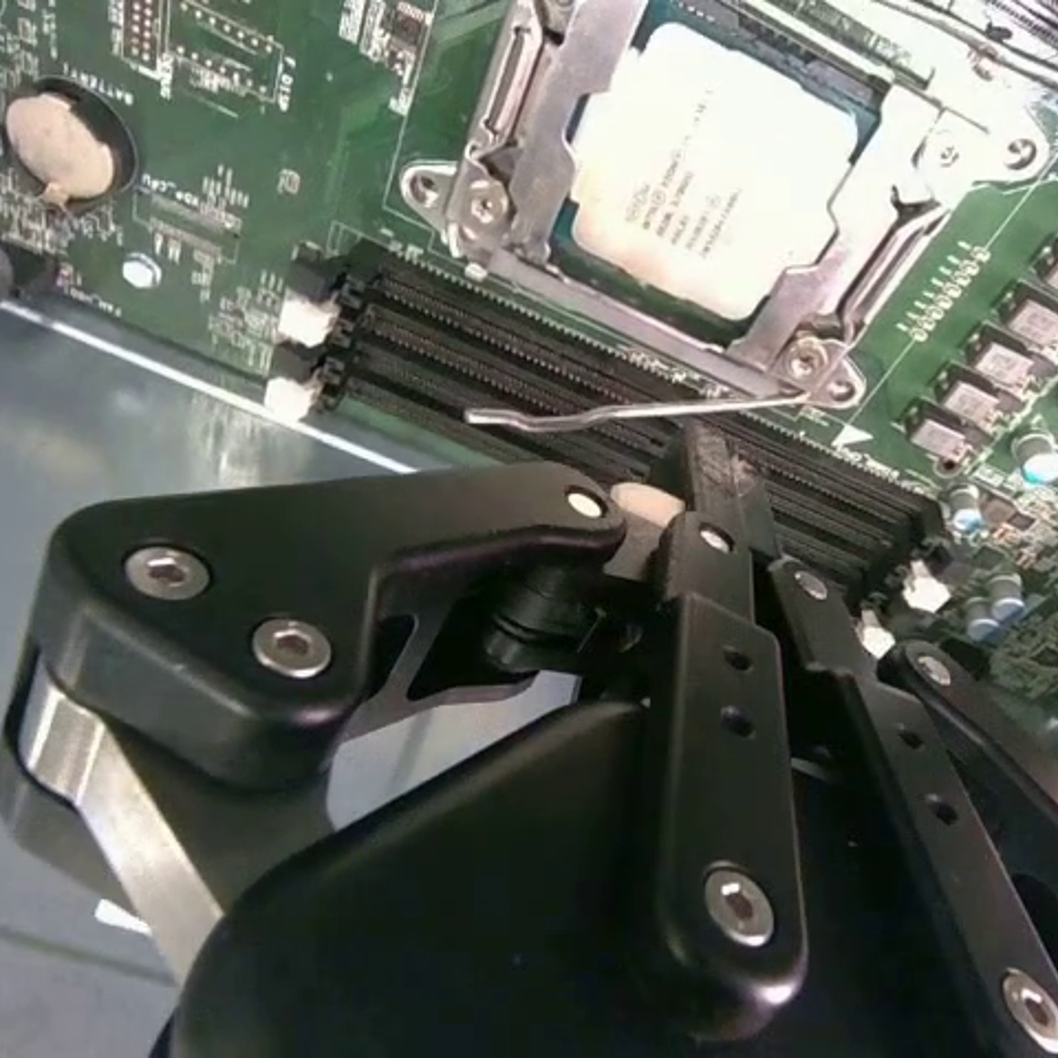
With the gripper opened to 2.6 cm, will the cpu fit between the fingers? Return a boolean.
false
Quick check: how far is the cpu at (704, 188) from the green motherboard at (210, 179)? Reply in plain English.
I'd say 10.1 cm.
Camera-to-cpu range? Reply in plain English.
Around 15.7 cm.
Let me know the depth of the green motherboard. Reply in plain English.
Depth: 17.5 cm.
